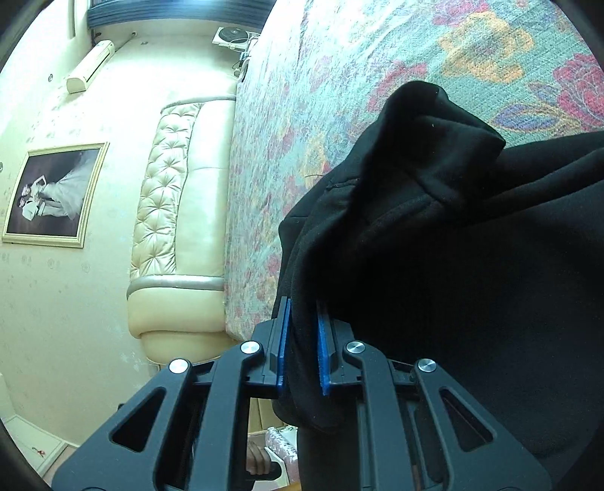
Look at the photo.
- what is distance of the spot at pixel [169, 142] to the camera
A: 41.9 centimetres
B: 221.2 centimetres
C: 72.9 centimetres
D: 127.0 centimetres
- D
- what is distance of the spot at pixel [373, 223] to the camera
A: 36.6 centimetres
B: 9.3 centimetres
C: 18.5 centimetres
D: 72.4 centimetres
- B
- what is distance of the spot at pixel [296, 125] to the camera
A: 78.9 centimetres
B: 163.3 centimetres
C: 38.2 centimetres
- C
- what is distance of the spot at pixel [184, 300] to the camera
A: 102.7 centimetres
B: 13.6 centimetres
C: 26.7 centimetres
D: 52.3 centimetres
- A
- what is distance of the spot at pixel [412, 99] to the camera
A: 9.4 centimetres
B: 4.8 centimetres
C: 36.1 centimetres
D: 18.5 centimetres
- A
